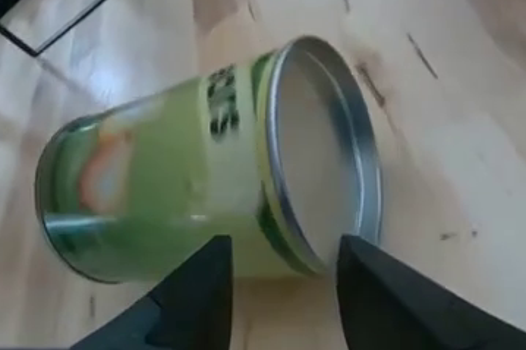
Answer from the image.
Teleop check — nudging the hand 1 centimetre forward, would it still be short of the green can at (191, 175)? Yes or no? yes
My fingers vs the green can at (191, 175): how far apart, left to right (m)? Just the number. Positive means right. -0.025
